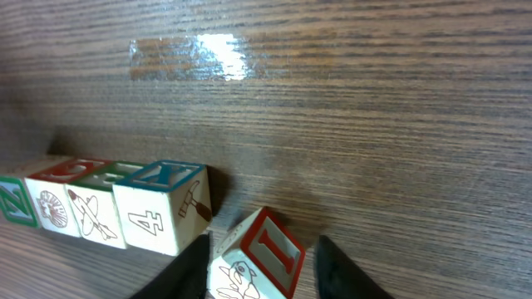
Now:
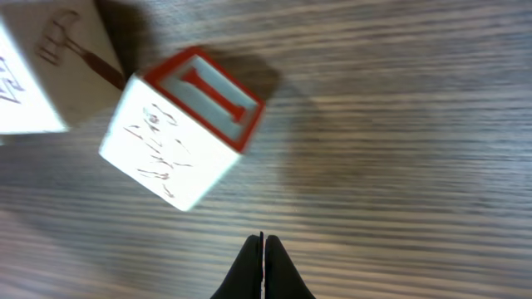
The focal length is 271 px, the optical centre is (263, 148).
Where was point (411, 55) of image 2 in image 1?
[404, 245]
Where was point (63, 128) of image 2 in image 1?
[177, 254]
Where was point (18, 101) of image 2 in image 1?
[156, 235]
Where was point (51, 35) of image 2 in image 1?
[186, 199]
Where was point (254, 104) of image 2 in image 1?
[299, 252]
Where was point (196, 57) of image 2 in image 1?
[266, 219]
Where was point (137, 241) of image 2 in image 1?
out of view
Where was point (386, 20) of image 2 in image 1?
[389, 224]
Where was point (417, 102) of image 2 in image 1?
[408, 273]
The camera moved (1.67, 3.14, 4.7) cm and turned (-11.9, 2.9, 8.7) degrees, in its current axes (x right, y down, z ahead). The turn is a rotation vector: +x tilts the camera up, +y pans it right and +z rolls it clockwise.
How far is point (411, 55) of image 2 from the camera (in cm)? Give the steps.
Same point in image 1: (404, 245)
Lens distortion: small
Corrected for the turn = (404, 245) rotated by (11.9, -2.9, -8.7) degrees = (390, 164)
Parallax in y = 164 − 55 = 109 px
Pixels from centre = 164 − 148 = 16 px
Depth = (focal length × move down − pixels from centre × move ahead) / parallax = (271 × 3.14 − 16 × 4.7) / 109 = (850.94 − 75.2) / 109 = 775.74 / 109 = 7.1 cm
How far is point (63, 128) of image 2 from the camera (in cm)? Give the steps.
Same point in image 1: (177, 254)
Lens distortion: small
Corrected for the turn = (177, 254) rotated by (11.9, -2.9, -8.7) degrees = (180, 206)
Parallax in x = 180 − 63 = 117 px
Pixels from centre = 180 − 263 = -83 px
Depth = (focal length × move right − pixels from centre × move ahead) / parallax = (271 × 1.67 − (-83) × 4.7) / 117 = (452.57 − (-390.1)) / 117 = 842.67 / 117 = 7.2 cm
